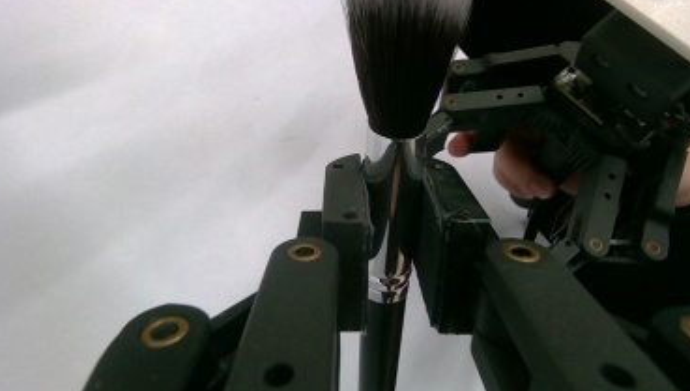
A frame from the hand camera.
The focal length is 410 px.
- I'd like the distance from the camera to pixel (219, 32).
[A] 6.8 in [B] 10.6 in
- [B] 10.6 in
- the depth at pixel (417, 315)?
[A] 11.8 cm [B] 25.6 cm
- [B] 25.6 cm
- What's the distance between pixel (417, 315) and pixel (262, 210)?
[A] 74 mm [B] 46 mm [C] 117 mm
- [C] 117 mm
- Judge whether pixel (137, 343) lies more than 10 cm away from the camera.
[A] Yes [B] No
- [B] No
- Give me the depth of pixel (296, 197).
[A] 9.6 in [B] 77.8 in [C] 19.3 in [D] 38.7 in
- [A] 9.6 in
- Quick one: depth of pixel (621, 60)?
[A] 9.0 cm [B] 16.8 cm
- [B] 16.8 cm
